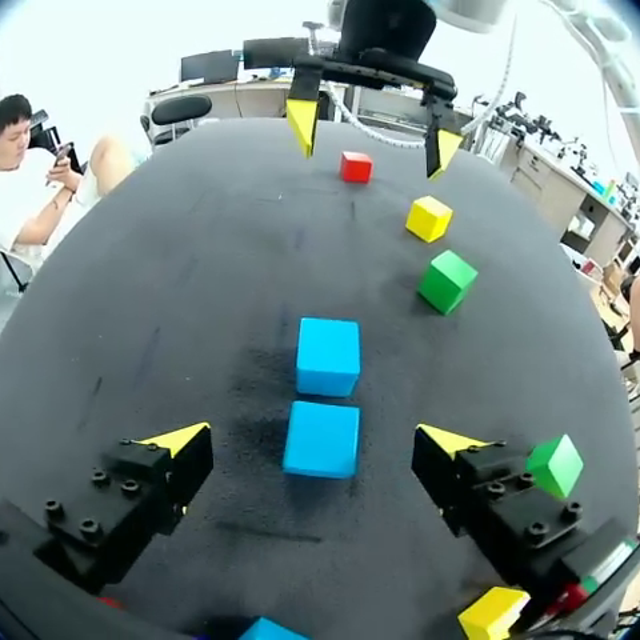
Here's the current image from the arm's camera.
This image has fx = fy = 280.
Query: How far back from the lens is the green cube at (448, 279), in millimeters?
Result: Approx. 174 millimeters.
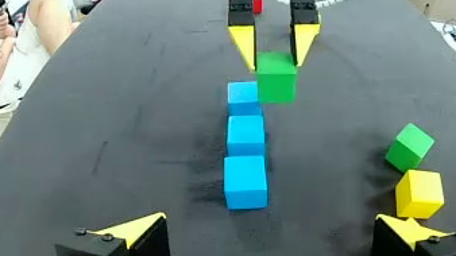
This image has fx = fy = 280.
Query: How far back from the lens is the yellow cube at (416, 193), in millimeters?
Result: Approx. 193 millimeters.
